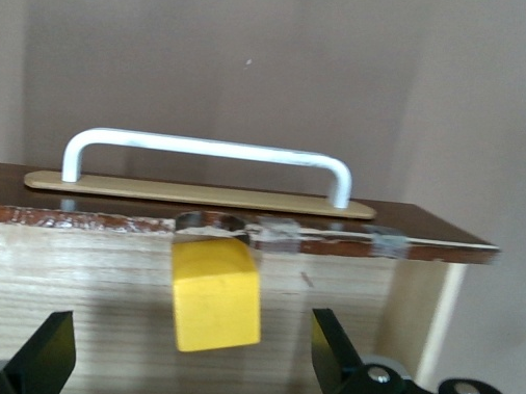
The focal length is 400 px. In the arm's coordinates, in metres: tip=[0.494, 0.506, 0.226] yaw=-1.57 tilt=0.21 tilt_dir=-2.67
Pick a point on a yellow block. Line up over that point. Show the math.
Yellow block: pixel (215, 274)
Where the gripper would land: (182, 164)
Gap right in the picture ≈ 0.014 m
Gap up in the picture ≈ -0.015 m
Picture right, in the arm's axes = (cos(yaw), sin(yaw)) = (cos(-1.57), sin(-1.57)) = (0.001, -1.000)
Picture up, in the arm's axes = (-sin(yaw), cos(yaw)) = (1.000, 0.001)
Move = gap right × picture right + gap up × picture up = 0.014 × (0.001, -1.000) + (-0.015) × (1.000, 0.001) = (-0.015, -0.014) m
Target = tip + move = (0.494, 0.506) + (-0.015, -0.014) = (0.479, 0.492) m
Length of the move = √((-0.015)² + (-0.014)²) = 0.021 m
Lined up before moving (within 0.02 m)? 0.021 ≥ 0.02, so no
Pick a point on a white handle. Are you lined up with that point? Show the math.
White handle: pixel (96, 136)
Where the gripper would land: (182, 164)
Gap right in the picture ≈ -0.046 m
Gap up in the picture ≈ 0.060 m
Picture right, in the arm's axes = (cos(yaw), sin(yaw)) = (cos(-1.57), sin(-1.57)) = (0.001, -1.000)
Picture up, in the arm's axes = (-sin(yaw), cos(yaw)) = (1.000, 0.001)
Move = gap right × picture right + gap up × picture up = -0.046 × (0.001, -1.000) + 0.060 × (1.000, 0.001) = (0.060, 0.046) m
Target = tip + move = (0.494, 0.506) + (0.060, 0.046) = (0.554, 0.552) m
Length of the move = √(0.060² + 0.046²) = 0.076 m
Lined up (within 0.02 m)? 0.076 ≥ 0.02, so no
